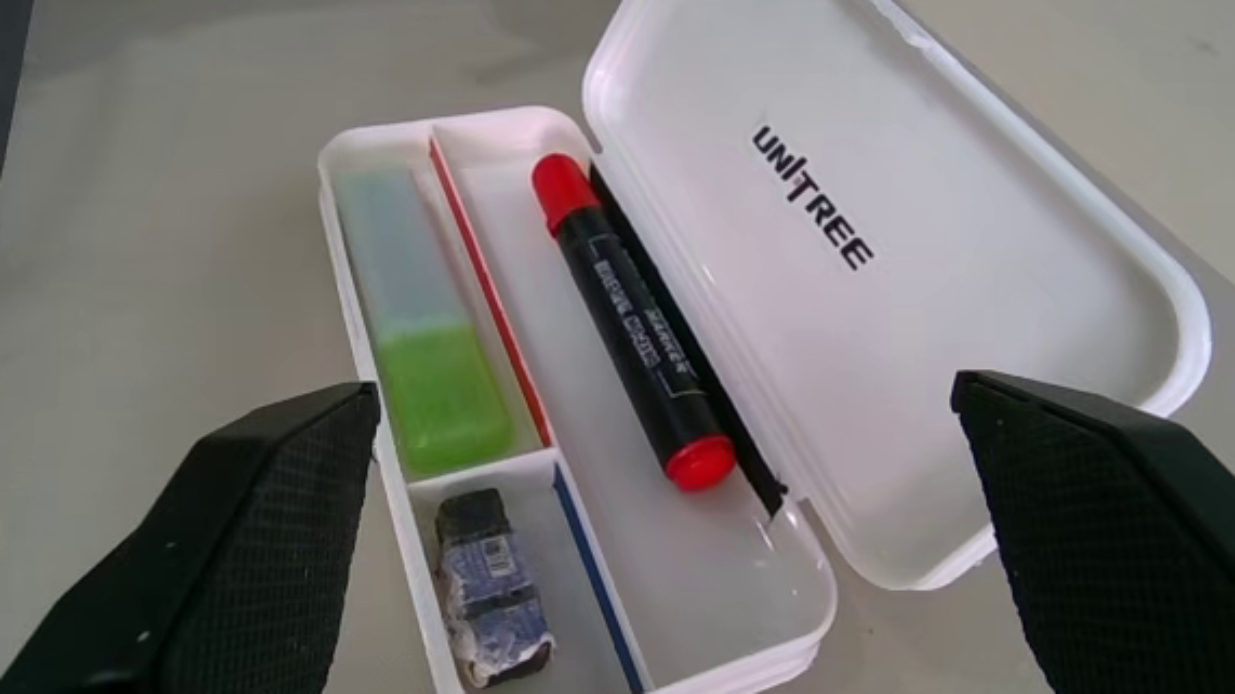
Query: Could the gripper sweep through the whole left half of the photo and hit the lid near 861,232?
Result: no
Query: Which direction, right or left, should a viewer glance to move from the green marker near 448,411 over to the lid near 861,232 in this picture?
Result: right
Query: If you slide a card upward over the picture from the bottom, which of the lid near 861,232 or the red marker near 693,448 disappears later?
Result: the lid
Query: Should a gripper that must stay clear of the green marker near 448,411 avoid moving left from the red marker near 693,448, as seen by the camera?
Result: yes
Query: If the photo were rotated 90 degrees clockwise, which would be further right: the lid near 861,232 or the red marker near 693,448?
Result: the lid
